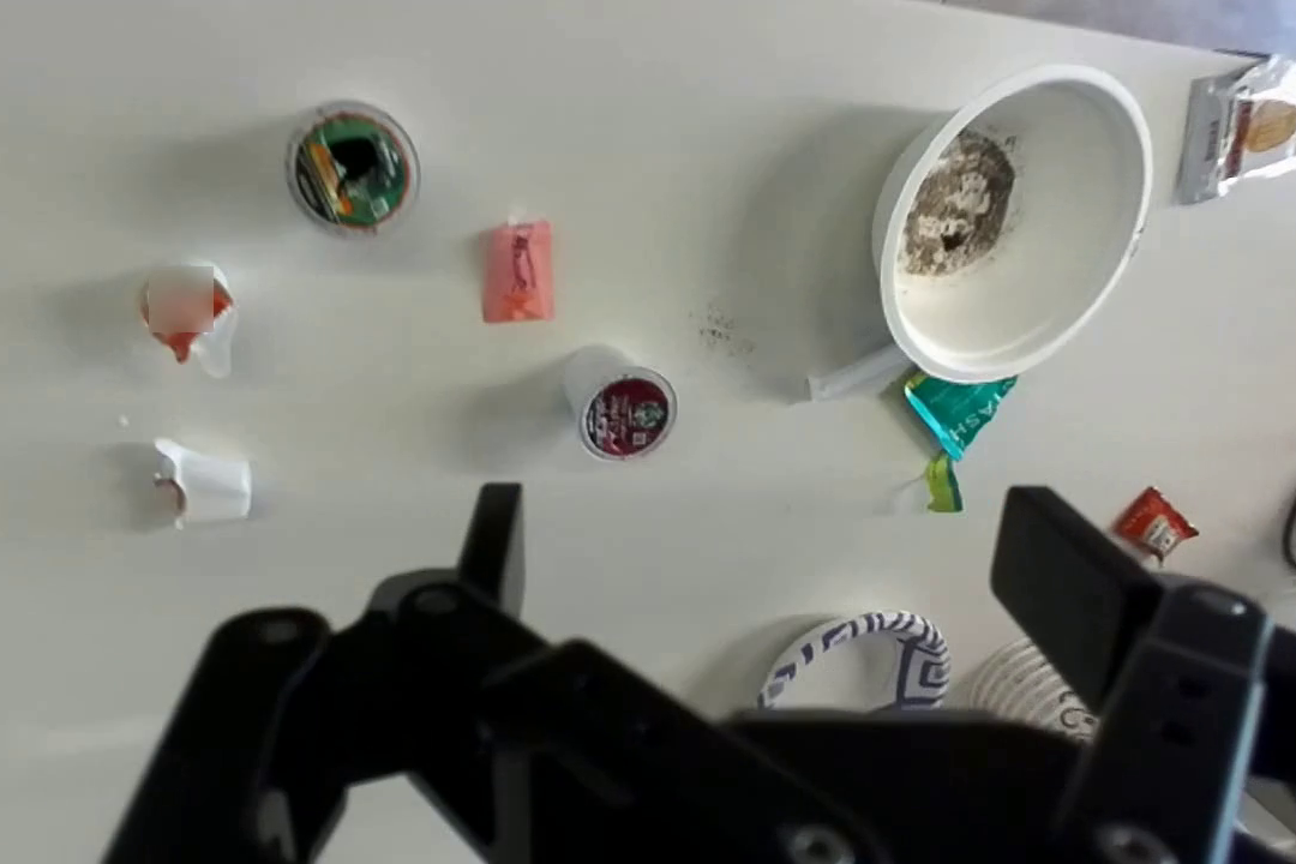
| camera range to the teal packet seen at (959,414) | 52.7 centimetres. |
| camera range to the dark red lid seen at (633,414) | 40.7 centimetres. |
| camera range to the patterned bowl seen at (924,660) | 59.6 centimetres. |
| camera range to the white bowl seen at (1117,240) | 44.7 centimetres. |
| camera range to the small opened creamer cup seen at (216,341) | 34.5 centimetres. |
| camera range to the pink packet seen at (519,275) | 39.4 centimetres. |
